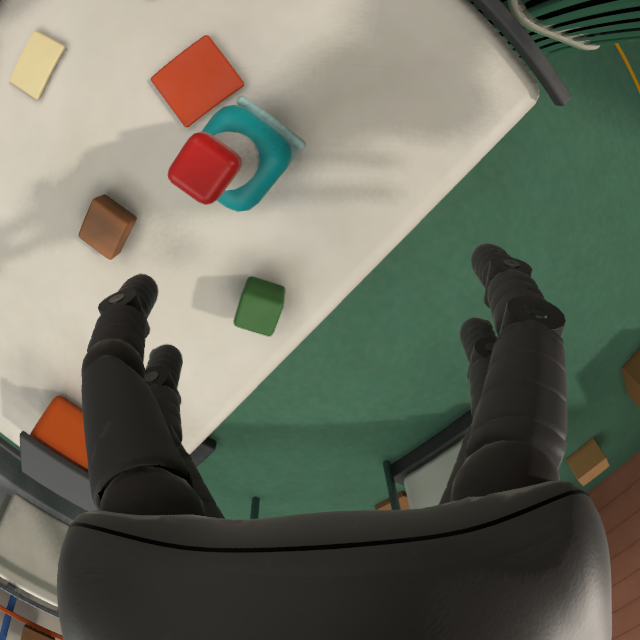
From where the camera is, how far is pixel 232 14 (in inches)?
9.05

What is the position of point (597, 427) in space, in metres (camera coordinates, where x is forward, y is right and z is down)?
(2.146, 2.575, 0.998)

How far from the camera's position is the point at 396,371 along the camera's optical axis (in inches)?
62.56

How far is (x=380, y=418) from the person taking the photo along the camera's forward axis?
1.768 m

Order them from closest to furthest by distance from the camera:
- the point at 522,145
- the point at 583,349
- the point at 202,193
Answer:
1. the point at 202,193
2. the point at 522,145
3. the point at 583,349

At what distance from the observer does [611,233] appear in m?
1.210

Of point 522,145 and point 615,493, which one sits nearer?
point 522,145

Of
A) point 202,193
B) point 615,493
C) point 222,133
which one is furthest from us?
point 615,493

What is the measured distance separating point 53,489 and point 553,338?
80.2cm

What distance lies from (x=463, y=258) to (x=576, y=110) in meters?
0.920

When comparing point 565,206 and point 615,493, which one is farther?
point 615,493

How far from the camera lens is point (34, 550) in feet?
5.359

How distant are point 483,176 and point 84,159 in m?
1.292

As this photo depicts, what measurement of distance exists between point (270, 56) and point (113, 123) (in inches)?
7.71

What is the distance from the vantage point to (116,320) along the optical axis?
0.287 ft

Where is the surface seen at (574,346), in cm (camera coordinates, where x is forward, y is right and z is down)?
(159.1, 157.3, 16.4)

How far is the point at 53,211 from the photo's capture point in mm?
323

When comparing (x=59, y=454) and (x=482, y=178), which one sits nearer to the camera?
(x=59, y=454)

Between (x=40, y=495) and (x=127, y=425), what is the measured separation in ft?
11.946

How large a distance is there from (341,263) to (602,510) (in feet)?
17.245

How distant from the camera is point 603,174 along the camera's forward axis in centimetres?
105.2

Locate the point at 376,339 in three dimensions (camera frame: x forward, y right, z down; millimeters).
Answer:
(1481, 259, 89)

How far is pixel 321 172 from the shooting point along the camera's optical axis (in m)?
0.333
